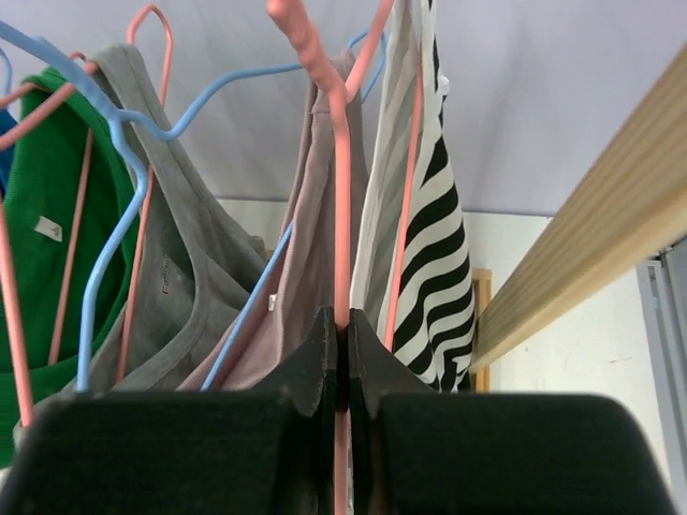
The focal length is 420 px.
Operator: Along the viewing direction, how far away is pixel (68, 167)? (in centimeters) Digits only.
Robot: 29.6
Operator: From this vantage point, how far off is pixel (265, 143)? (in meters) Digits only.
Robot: 0.581
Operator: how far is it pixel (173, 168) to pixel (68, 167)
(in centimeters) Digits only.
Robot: 7.0
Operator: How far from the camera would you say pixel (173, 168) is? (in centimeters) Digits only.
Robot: 31.7
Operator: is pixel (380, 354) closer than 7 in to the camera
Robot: Yes.
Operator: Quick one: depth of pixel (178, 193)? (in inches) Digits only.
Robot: 12.6
